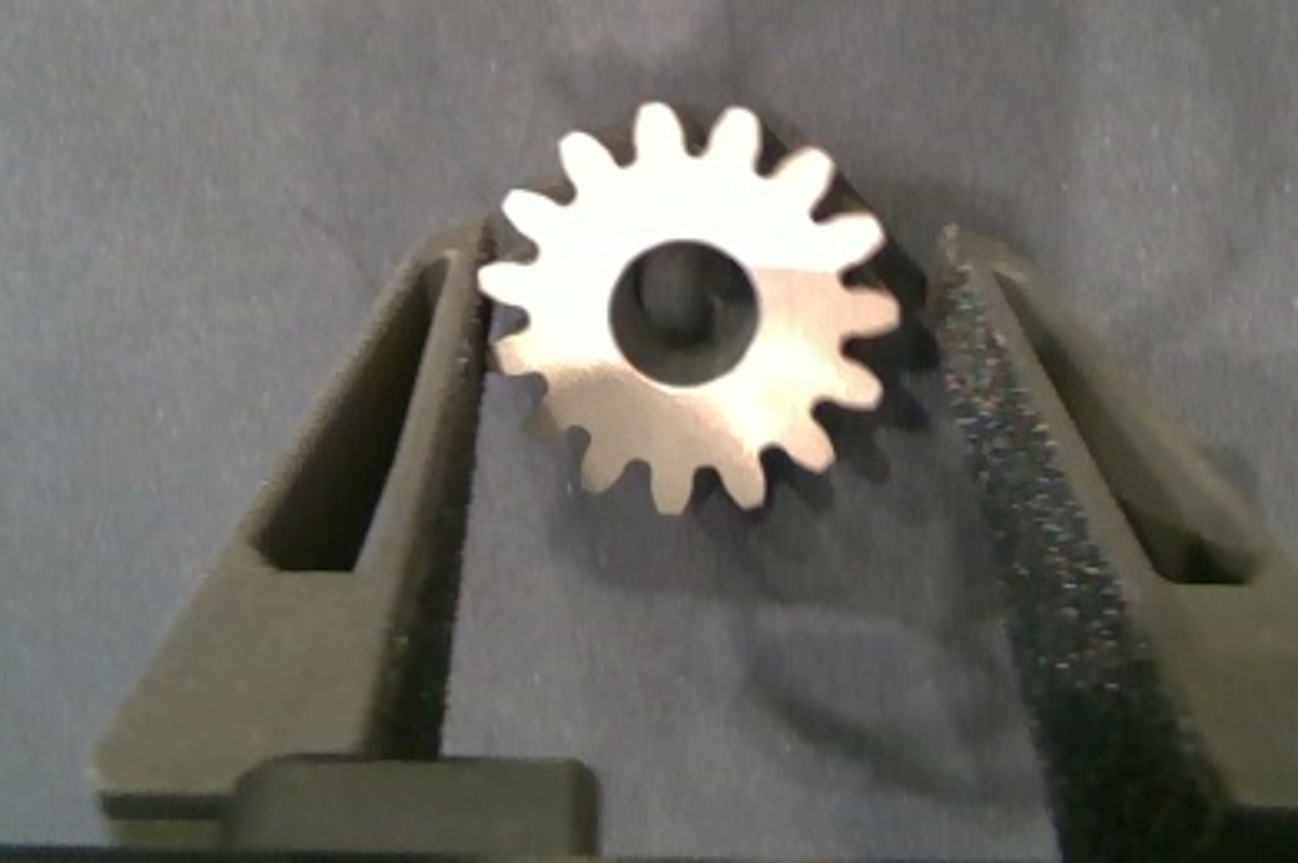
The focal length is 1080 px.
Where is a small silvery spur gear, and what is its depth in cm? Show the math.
Location: (695, 399)
Edges: (566, 141), (821, 469)
Apparent span = sqrt((821 - 566)^2 + (469 - 141)^2) = 415 px
True span ≈ 4.3 cm
Depth = focal length * true span / apparent span = 1080 * 4.3 / 415 = 11.2 cm
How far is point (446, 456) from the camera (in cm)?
8.8
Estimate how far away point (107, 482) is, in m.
0.14
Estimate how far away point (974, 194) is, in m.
0.13
